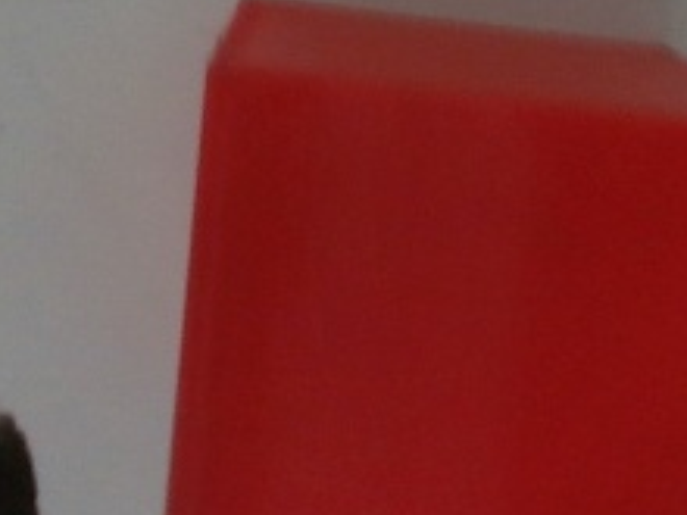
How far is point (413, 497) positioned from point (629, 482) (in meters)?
0.023

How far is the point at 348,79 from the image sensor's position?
0.122 meters

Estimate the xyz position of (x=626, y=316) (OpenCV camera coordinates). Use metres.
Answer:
(0.027, 0.006, 0.133)

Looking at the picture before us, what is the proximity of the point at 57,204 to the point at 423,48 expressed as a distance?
48 mm

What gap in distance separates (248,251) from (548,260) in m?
0.027

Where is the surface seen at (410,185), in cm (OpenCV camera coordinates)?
(0.6, -0.6, 12.4)

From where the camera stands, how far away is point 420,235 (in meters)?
0.125

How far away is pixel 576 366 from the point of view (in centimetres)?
13.3

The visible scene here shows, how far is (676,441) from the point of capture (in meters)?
0.144

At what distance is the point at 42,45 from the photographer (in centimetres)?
15.7

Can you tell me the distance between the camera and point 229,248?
0.125 metres

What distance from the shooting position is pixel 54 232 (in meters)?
0.164

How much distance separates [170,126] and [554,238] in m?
0.052

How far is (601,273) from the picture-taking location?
131 millimetres

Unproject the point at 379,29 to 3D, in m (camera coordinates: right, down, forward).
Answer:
(0.004, -0.024, 0.150)

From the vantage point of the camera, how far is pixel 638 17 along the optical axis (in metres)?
0.158

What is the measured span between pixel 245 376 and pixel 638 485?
0.042m

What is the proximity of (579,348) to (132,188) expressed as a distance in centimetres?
5.8
